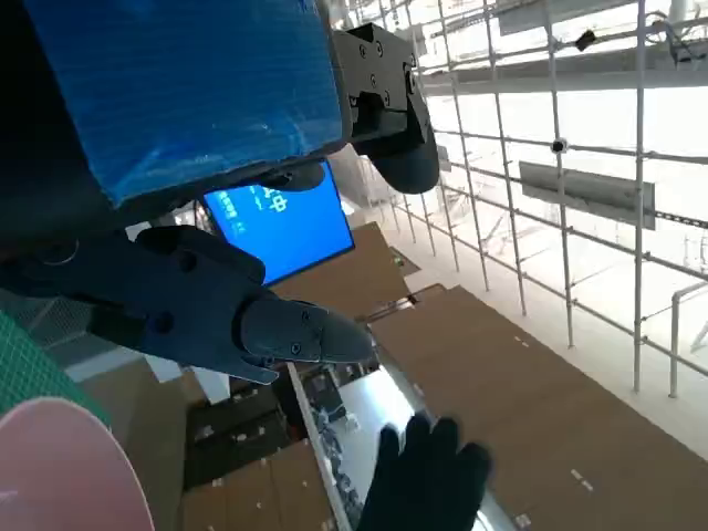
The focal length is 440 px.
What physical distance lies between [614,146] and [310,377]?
2554mm

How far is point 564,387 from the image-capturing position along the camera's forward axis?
250.2 cm

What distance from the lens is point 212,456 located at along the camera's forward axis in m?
2.586

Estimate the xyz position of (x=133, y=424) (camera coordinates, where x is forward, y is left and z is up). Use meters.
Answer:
(2.221, 1.131, -0.805)

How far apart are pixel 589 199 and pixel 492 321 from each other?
1057 mm

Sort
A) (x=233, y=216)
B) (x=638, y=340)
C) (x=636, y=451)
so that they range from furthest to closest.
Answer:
(x=638, y=340)
(x=636, y=451)
(x=233, y=216)

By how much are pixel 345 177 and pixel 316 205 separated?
4.082 m

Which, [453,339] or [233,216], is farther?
[453,339]

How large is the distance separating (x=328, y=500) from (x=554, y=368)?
60.93 inches

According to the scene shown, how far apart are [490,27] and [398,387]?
8.831 ft

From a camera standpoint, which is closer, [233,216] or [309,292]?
[233,216]

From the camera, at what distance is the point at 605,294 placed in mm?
3044

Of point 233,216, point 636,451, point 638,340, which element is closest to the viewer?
point 233,216

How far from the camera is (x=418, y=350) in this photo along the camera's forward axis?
9.986ft

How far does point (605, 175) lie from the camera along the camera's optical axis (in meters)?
2.717

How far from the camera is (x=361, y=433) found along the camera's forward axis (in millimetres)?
2832

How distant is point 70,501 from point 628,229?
315.5 centimetres

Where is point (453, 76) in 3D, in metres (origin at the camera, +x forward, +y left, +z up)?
(3.626, -0.844, 1.609)

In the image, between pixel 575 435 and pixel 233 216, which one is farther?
pixel 575 435

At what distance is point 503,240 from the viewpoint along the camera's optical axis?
3935 millimetres

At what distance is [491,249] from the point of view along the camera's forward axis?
414.2 centimetres

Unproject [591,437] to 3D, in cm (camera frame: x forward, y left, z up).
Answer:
(217.4, -120.8, -85.6)

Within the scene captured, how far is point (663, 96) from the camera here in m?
2.269
